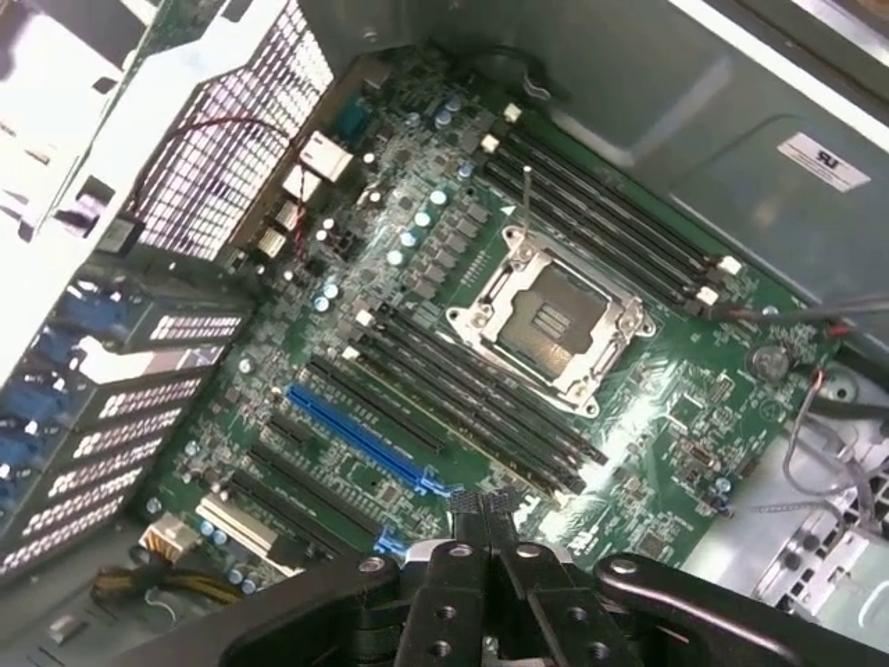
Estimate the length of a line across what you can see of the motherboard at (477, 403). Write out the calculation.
True span ≈ 29.6 cm
Edge pixels: (264, 269), (696, 541)
Span in the image = sqrt((696 - 264)^2 + (541 - 269)^2) = 510 px
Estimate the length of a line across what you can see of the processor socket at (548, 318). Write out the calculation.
True span ≈ 8.3 cm
Edge pixels: (491, 279), (613, 364)
Span in the image = sqrt((613 - 491)^2 + (364 - 279)^2) = 149 px
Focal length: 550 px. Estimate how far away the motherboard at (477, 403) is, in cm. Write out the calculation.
Depth = focal length * true span / span in the image = 550 * 29.6 / 510 = 31.9 cm
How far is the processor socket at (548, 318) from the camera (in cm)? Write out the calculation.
Depth = focal length * true span / span in the image = 550 * 8.3 / 149 = 30.6 cm
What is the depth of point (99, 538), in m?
0.297
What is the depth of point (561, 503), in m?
0.309
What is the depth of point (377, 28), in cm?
24.0
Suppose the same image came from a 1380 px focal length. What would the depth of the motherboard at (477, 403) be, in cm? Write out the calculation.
Depth = focal length * true span / span in the image = 1380 * 29.6 / 510 = 80.1 cm
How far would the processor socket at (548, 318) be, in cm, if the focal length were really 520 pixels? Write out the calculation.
Depth = focal length * true span / span in the image = 520 * 8.3 / 149 = 29.0 cm
